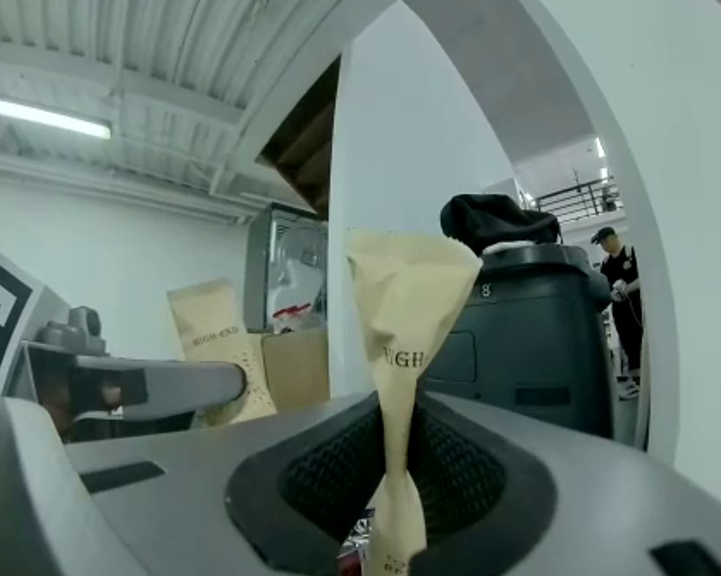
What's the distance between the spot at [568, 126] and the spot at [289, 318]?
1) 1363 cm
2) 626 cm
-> 2) 626 cm
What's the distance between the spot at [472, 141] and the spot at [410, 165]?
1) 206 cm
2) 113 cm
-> 2) 113 cm
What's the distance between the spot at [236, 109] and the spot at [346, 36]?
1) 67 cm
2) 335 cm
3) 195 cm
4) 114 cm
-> 4) 114 cm
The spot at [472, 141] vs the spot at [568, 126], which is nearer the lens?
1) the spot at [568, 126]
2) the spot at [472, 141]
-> 2) the spot at [472, 141]
